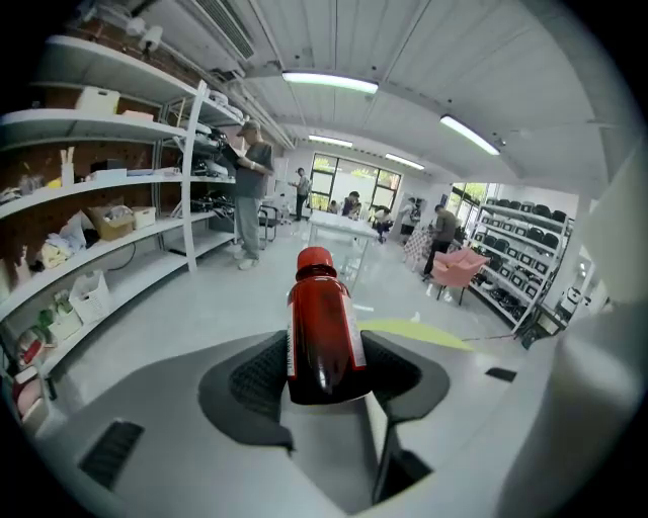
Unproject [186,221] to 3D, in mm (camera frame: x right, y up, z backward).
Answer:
(-1393, 385, -1212)

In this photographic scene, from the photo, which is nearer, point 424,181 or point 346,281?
point 346,281

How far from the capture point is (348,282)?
2.010 meters

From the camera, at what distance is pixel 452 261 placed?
2.170 metres

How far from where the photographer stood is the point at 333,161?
4.720 metres

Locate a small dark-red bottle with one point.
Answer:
[324,328]

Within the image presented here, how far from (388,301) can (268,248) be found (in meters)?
1.953

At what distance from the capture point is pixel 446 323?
1568 millimetres

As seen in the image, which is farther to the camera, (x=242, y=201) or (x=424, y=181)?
(x=424, y=181)

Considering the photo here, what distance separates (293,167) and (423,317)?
554.3 centimetres

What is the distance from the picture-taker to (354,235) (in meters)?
1.221

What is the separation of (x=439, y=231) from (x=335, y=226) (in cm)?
224.0

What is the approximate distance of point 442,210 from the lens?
2252 millimetres

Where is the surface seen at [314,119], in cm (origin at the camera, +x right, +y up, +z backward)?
(-25.7, 333.7, -291.0)

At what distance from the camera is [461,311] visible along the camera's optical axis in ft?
6.075

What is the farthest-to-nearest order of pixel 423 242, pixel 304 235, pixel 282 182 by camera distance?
pixel 282 182, pixel 304 235, pixel 423 242

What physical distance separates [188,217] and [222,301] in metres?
0.932

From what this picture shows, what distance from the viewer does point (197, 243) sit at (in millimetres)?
1704
